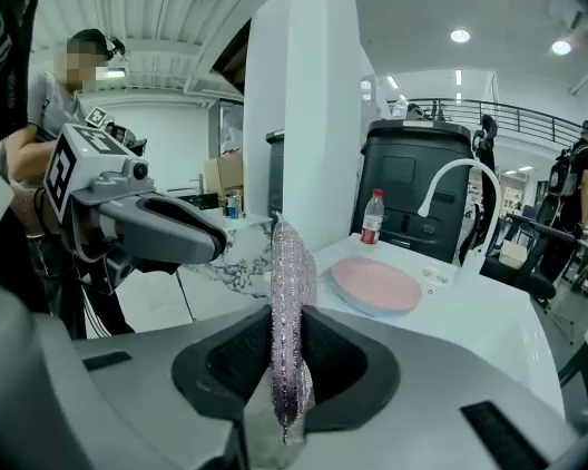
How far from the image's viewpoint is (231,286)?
0.763 metres

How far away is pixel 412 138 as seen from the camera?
2.014 feet

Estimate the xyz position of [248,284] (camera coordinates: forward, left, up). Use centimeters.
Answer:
(83.7, 23.1, -25.8)

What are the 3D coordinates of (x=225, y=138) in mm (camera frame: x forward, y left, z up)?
(1824, 862, 1208)

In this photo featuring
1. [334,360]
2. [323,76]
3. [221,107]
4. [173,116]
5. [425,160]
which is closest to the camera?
[334,360]

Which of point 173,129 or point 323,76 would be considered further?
point 173,129

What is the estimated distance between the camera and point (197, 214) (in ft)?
0.496

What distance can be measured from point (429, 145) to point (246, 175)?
1.272 meters

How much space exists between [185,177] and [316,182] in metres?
3.064

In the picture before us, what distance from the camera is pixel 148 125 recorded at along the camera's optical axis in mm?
1945

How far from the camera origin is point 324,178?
0.543 metres

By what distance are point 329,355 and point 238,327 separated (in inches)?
1.91

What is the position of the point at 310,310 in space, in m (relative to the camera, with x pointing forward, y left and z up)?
(0.101, -0.010, -0.047)

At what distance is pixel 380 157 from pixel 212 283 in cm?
99.5

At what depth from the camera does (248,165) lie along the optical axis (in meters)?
1.308

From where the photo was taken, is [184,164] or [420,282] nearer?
[420,282]

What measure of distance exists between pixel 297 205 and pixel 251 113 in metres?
1.087

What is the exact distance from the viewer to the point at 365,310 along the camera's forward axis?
347 millimetres

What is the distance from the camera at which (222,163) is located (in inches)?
50.37

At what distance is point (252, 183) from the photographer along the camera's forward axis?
1.359 meters

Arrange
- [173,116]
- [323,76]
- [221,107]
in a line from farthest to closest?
[173,116] > [221,107] > [323,76]

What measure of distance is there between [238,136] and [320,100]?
1.873 meters

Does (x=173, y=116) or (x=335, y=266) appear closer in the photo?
(x=335, y=266)
